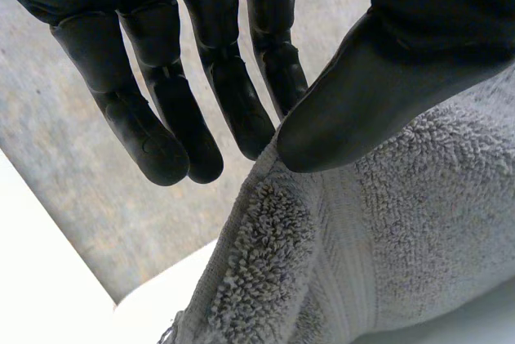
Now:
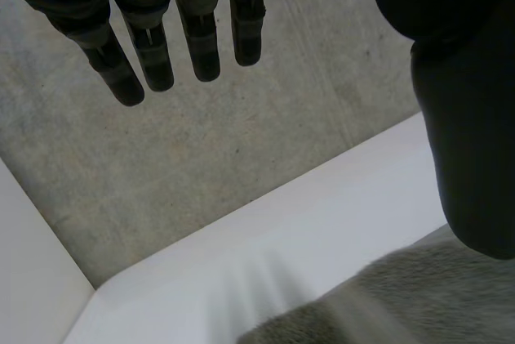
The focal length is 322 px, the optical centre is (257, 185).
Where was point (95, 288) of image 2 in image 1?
[116, 303]
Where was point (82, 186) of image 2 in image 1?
[103, 221]
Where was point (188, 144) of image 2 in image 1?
[186, 183]
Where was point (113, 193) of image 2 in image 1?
[128, 225]
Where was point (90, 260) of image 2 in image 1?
[111, 280]
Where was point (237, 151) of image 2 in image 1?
[225, 186]
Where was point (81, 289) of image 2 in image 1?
[107, 304]
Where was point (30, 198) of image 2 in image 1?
[63, 233]
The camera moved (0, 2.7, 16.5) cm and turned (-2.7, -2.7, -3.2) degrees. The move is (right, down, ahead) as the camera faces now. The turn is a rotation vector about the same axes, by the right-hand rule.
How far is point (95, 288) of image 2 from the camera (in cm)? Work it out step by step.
Match in image 1: (116, 303)
Lens distortion: small
Corrected for the turn = (116, 303) rotated by (2.7, 2.7, 3.2) degrees = (130, 277)
Parallax in x = 130 − 95 = 35 px
Pixels from centre = 130 − 257 = -127 px
Depth = (focal length × move right − pixels from centre × move ahead) / parallax = (322 × 0 − (-127) × 16.5) / 35 = (0 − (-2095.5)) / 35 = 2095.5 / 35 = 59.9 cm
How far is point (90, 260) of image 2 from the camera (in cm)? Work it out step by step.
Match in image 1: (111, 280)
Lens distortion: small
Corrected for the turn = (111, 280) rotated by (2.7, 2.7, 3.2) degrees = (126, 254)
Parallax in x = 126 − 90 = 36 px
Pixels from centre = 126 − 257 = -131 px
Depth = (focal length × move right − pixels from centre × move ahead) / parallax = (322 × 0 − (-131) × 16.5) / 36 = (0 − (-2161.5)) / 36 = 2161.5 / 36 = 60.0 cm
